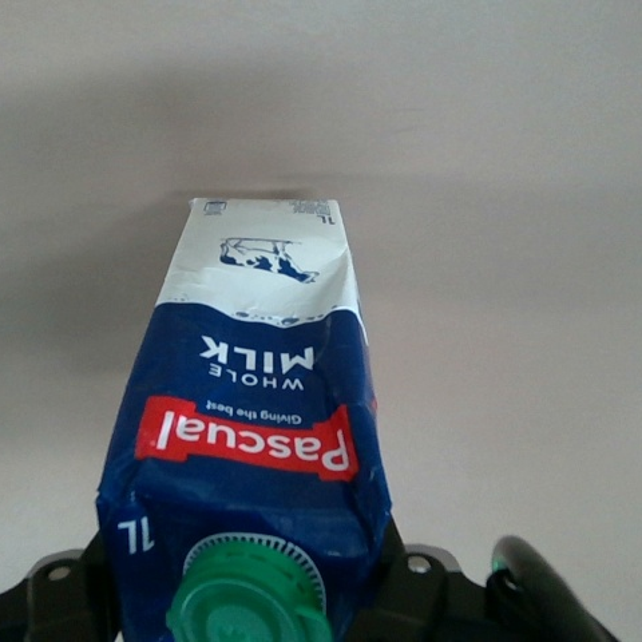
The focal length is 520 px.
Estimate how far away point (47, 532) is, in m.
0.456
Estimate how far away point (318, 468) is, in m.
0.123
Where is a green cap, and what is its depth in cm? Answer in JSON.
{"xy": [244, 591], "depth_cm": 10.6}
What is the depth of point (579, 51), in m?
0.281
